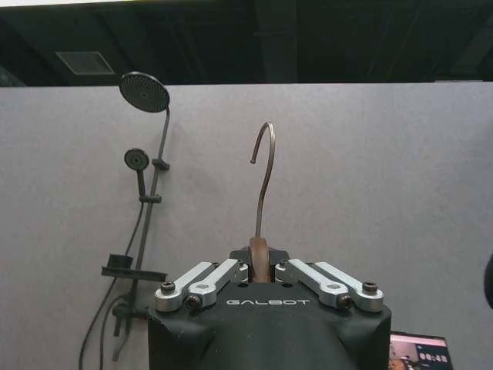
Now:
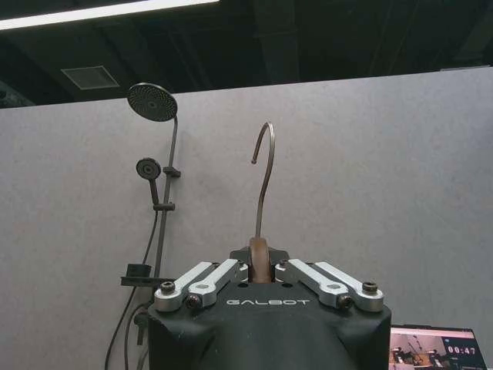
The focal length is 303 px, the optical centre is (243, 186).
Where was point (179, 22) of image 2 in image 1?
[180, 14]
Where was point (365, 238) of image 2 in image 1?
[348, 242]
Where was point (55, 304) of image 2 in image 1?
[32, 290]
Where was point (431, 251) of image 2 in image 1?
[412, 259]
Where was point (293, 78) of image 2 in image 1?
[291, 78]
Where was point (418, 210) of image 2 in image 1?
[402, 218]
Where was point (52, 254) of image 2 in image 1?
[33, 240]
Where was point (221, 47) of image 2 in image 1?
[220, 42]
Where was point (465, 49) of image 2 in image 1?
[460, 63]
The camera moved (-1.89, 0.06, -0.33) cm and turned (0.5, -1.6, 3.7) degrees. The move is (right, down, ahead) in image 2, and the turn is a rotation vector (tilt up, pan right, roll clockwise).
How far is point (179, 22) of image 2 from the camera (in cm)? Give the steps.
Match in image 1: (180, 14)
Lens distortion: small
Without the rotation = (180, 14) rotated by (-0.5, 1.6, -3.7) degrees = (178, 23)
Parallax in x = 178 - 179 = -1 px, too small to triangulate
Estimated depth ≈ 330.1 cm
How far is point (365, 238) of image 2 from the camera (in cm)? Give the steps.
Match in image 1: (348, 242)
Lens distortion: small
Without the rotation = (348, 242) rotated by (-0.5, 1.6, -3.7) degrees = (361, 238)
Parallax in x = 361 - 365 = -4 px, too small to triangulate
Estimated depth ≈ 134.3 cm
